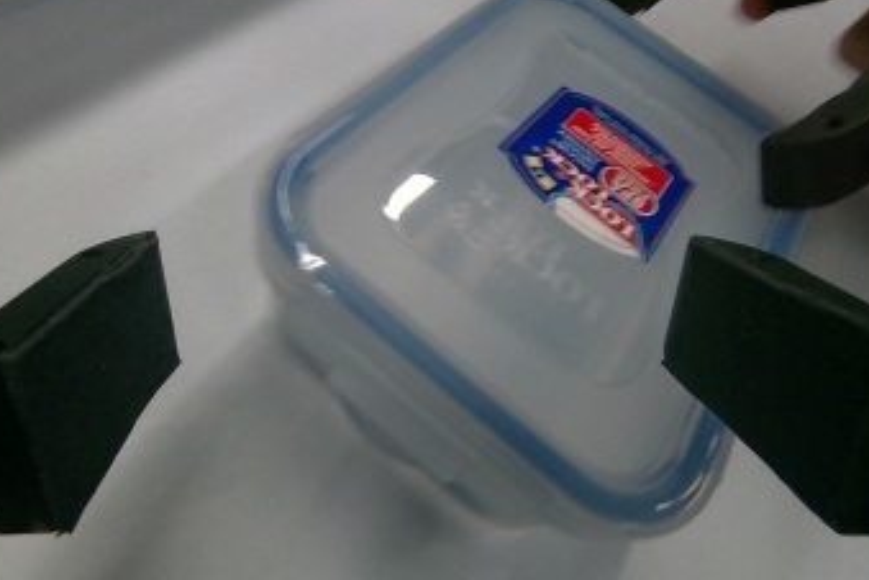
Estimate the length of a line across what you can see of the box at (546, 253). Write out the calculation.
Physical size ~ 12.7 cm
Edges: (403, 461), (683, 56)
Size in the image = sqrt((683 - 403)**2 + (461 - 56)**2) = 492 px
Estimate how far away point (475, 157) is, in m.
0.113
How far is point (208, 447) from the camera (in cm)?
12.1
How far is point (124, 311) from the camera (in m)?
0.079
